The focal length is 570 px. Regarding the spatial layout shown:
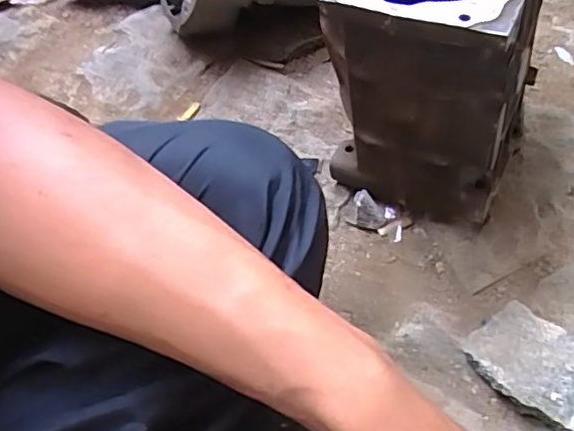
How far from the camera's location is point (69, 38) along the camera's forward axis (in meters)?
0.71

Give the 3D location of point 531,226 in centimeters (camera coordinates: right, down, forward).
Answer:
(23.4, 1.1, 52.1)

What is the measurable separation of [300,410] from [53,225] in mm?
132

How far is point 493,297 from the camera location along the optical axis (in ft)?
1.66

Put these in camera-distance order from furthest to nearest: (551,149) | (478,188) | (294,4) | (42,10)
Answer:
1. (42,10)
2. (294,4)
3. (551,149)
4. (478,188)

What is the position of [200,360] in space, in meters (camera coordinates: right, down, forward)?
(-0.037, 0.063, 0.265)

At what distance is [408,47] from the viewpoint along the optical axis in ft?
1.23

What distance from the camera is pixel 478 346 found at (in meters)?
0.46

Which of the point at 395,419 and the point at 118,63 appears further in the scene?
the point at 118,63

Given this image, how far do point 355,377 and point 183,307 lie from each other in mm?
81

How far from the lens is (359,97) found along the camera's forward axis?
0.46 m

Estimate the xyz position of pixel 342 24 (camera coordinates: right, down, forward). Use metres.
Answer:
(0.040, -0.135, 0.390)

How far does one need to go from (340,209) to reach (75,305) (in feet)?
1.09

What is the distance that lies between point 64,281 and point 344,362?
0.413ft

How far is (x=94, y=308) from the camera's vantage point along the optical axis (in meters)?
0.26

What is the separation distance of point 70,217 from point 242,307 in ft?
0.27

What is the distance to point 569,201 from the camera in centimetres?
52.7

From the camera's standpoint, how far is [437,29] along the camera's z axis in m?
0.34

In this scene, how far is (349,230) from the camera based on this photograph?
553 millimetres

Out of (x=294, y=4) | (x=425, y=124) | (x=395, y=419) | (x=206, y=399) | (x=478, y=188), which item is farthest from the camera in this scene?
(x=294, y=4)

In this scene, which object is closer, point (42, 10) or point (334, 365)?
point (334, 365)

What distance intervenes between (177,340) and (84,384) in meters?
0.07

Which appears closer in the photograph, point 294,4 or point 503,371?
point 503,371
